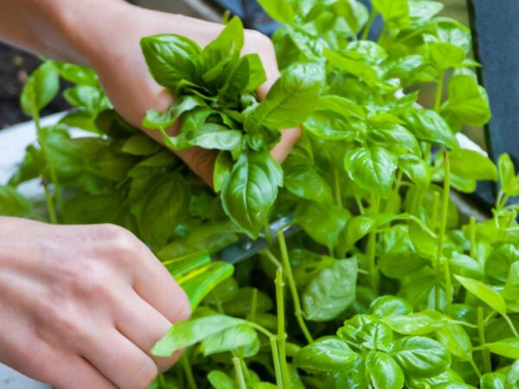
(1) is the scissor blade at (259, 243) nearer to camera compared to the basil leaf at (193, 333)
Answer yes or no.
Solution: no
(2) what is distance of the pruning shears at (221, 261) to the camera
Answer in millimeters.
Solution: approx. 847 mm
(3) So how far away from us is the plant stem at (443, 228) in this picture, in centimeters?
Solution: approx. 80.7 cm
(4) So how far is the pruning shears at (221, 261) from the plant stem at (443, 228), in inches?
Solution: approx. 6.1 in
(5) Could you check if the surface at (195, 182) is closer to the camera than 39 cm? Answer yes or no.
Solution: no
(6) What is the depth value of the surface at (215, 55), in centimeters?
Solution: approx. 81.6 cm
